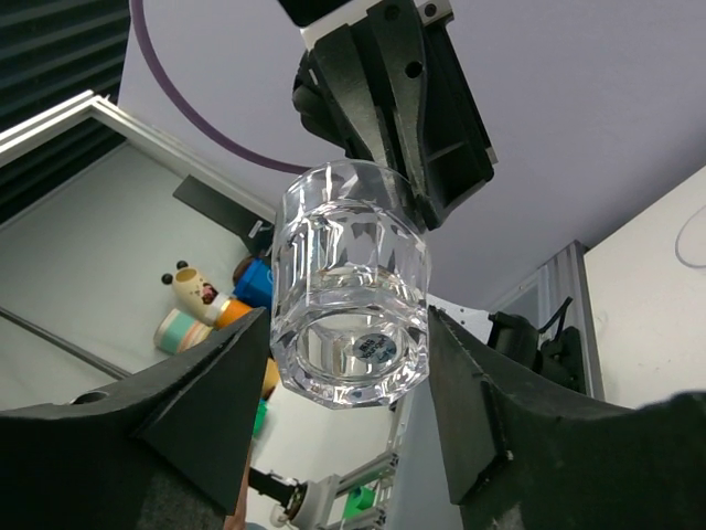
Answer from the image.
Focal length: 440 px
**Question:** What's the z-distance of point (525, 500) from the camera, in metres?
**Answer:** Roughly 0.063 m from the viewpoint.

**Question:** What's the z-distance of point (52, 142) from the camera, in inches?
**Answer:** Depth: 109.6 in.

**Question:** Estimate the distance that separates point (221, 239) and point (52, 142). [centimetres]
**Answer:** It's about 122.1 cm.

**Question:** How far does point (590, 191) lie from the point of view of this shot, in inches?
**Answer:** It's roughly 28.1 in from the lens.

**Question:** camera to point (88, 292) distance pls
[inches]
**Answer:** I'd say 104.6 in.

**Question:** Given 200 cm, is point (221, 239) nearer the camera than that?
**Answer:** No.

